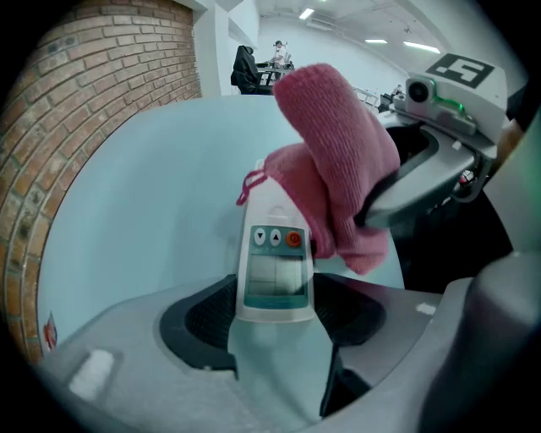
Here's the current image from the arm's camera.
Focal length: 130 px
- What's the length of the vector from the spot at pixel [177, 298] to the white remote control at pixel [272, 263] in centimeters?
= 8.6
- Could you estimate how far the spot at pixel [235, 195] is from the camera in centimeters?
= 14.1
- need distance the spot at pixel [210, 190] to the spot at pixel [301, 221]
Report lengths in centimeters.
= 11.0
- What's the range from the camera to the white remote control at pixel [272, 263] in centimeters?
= 9.5
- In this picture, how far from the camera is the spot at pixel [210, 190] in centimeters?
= 14.1
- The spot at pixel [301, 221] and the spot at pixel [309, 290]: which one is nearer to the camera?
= spot at pixel [309, 290]
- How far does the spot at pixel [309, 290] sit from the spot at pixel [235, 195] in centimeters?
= 11.9
